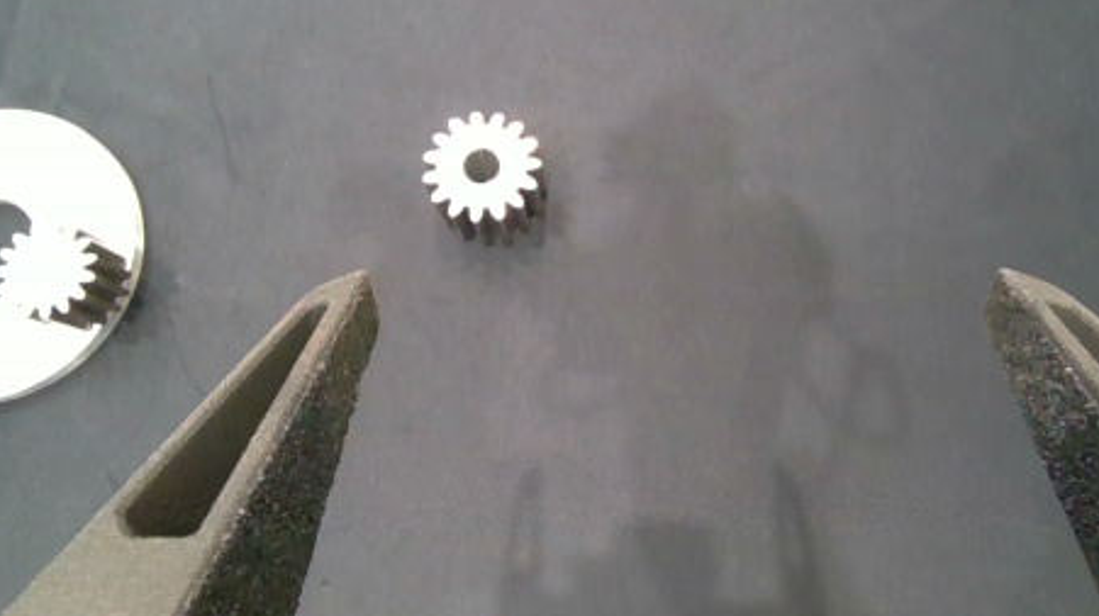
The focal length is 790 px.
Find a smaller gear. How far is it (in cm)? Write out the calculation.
Location: (64, 273)
Edges: (53, 320), (70, 232)
Size in the image = √((70 − 53)² + (320 − 232)²) = 90 px
Physical size ≈ 3.7 cm
Depth = focal length × physical size ÷ size in the image = 790 × 3.7 ÷ 90 = 32.5 cm
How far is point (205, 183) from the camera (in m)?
0.37
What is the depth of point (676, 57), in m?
0.38
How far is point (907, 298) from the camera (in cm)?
35.3
